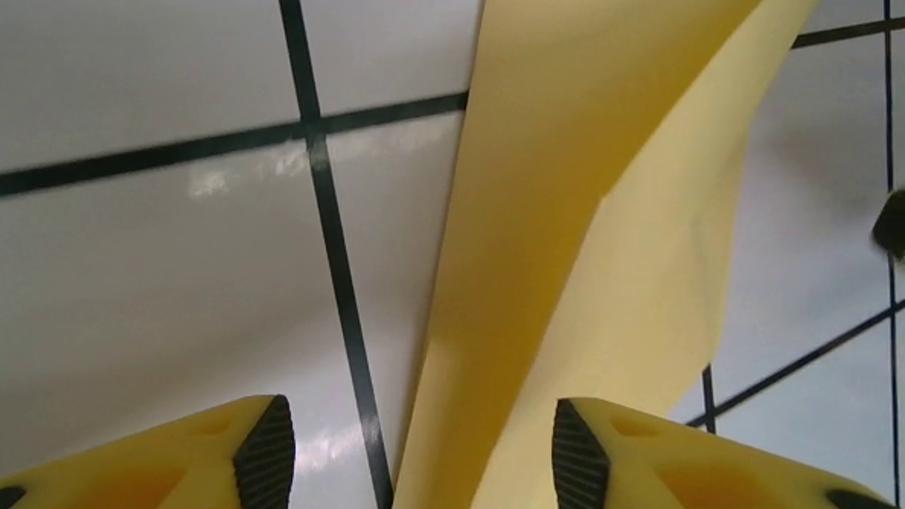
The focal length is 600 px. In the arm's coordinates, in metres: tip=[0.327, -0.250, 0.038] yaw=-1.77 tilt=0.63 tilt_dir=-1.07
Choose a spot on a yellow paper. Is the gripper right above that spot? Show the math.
Yellow paper: pixel (636, 37)
Going straight down, the gripper lands at: (351, 368)
Offset right in the picture ~ 0.071 m
Offset up in the picture ~ 0.071 m
Picture right, in the arm's axes = (cos(yaw), sin(yaw)) = (cos(-1.77), sin(-1.77)) = (-0.198, -0.980)
Picture up, in the arm's axes = (-sin(yaw), cos(yaw)) = (0.980, -0.198)
Move = offset right * picture right + offset up * picture up = 0.071 * (-0.198, -0.980) + 0.071 * (0.980, -0.198) = (0.056, -0.084) m
New position = tip + move = (0.327, -0.250) + (0.056, -0.084) = (0.383, -0.334) m
Distance to move = sqrt(0.056**2 + (-0.084)**2) = 0.101 m
Lined up (within 0.02 m)? 0.101 >= 0.02, so no
